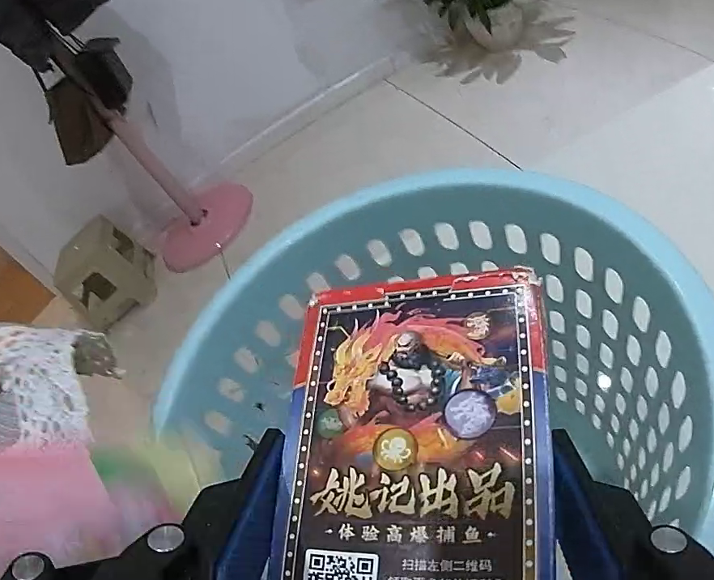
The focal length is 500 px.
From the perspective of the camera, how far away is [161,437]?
23.1 cm

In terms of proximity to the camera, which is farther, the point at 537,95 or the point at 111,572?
the point at 537,95

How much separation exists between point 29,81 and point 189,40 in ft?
1.81

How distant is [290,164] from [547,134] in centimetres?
82.6

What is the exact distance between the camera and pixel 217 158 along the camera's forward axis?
5.591 feet

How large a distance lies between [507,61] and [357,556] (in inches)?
66.31

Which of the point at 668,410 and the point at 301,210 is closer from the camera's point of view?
the point at 668,410

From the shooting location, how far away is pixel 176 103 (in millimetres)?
1517

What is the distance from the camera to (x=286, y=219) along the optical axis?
1.43 m

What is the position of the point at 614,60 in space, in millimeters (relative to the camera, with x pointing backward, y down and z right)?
(-1284, -732, 770)

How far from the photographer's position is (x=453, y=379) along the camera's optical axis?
10.1 cm

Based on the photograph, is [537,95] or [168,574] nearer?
[168,574]

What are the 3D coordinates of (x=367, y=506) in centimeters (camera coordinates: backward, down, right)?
(-9.0, 4.2, 0.1)

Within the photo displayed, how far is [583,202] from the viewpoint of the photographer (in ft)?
0.67

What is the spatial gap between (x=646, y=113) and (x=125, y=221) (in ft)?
5.51

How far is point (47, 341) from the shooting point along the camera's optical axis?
0.718 ft

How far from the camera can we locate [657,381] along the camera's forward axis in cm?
19.2

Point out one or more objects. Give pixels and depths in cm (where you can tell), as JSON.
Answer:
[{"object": "dark playing-card box", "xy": [417, 483], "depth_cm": 9.0}, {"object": "bottle", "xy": [24, 507]}, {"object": "basket", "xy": [704, 313], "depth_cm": 14.7}]
